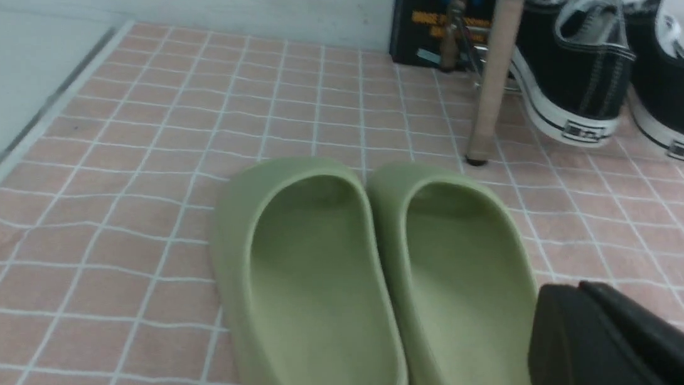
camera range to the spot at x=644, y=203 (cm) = 52.8
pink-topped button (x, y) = No pink-topped button in view
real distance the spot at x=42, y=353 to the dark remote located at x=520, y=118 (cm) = No dark remote in this image
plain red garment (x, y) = No plain red garment in view
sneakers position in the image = x=584, y=81
